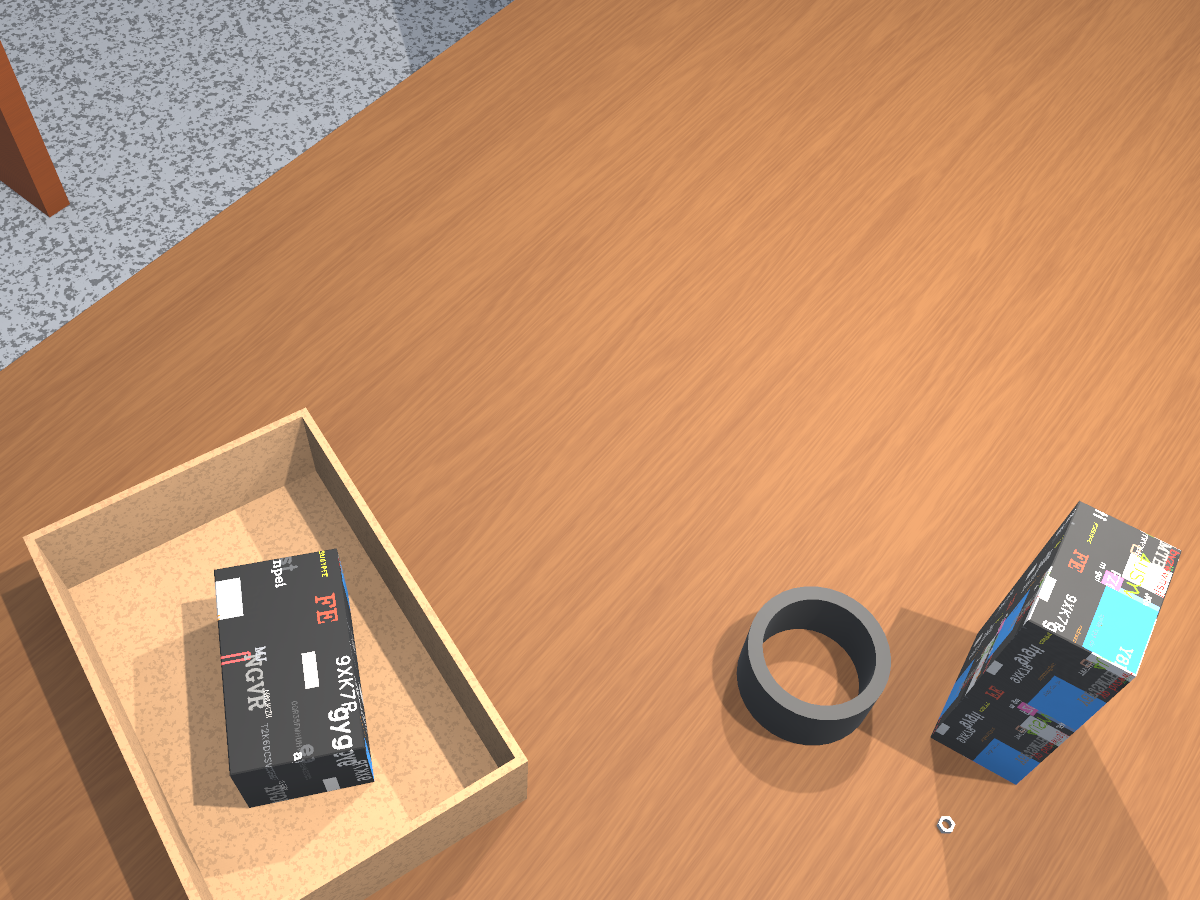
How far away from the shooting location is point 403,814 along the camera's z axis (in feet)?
2.56

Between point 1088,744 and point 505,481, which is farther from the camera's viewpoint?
point 505,481

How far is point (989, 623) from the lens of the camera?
2.748 feet

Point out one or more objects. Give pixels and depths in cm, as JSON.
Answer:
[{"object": "box", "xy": [1058, 643], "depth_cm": 67.5}]

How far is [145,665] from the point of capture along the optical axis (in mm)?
823

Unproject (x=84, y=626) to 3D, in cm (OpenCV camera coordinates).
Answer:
(-35.0, 12.0, 82.8)

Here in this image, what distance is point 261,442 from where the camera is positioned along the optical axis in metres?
0.85

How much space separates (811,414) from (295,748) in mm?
475

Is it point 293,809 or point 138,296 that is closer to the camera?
point 293,809

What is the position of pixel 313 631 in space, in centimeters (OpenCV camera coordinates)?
(-18.2, 11.5, 77.3)

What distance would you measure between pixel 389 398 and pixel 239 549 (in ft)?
0.55

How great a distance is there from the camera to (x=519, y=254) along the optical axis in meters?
1.05

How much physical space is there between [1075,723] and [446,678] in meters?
0.40

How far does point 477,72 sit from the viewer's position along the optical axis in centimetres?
117.0

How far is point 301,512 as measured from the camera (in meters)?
0.89

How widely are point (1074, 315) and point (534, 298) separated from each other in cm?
46.3

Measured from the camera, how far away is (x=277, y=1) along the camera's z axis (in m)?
2.55

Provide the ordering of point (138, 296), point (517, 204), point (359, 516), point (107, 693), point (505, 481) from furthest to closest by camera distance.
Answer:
point (517, 204) > point (138, 296) > point (505, 481) > point (359, 516) > point (107, 693)
